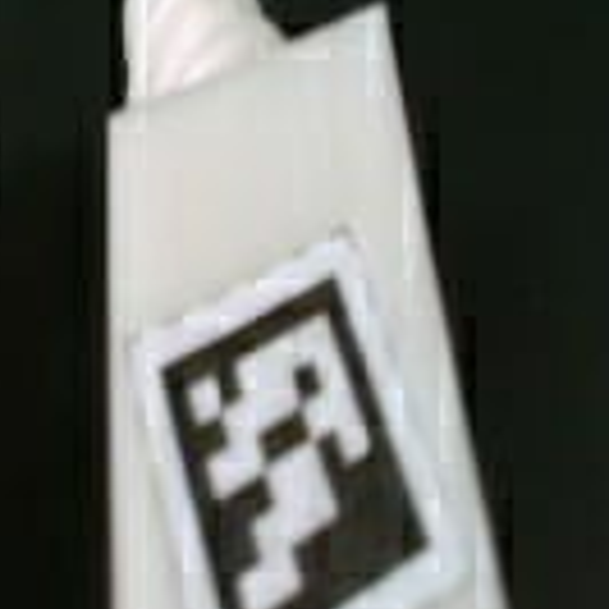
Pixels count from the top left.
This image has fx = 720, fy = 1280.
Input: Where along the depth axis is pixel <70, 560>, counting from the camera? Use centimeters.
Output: 10 centimeters.
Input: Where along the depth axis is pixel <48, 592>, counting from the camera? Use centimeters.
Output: 10 centimeters.
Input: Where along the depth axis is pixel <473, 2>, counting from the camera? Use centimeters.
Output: 15 centimeters.
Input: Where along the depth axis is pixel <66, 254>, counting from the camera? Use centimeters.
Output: 12 centimeters.
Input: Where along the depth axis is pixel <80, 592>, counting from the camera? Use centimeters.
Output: 10 centimeters.
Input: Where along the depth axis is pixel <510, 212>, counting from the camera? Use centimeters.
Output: 13 centimeters.
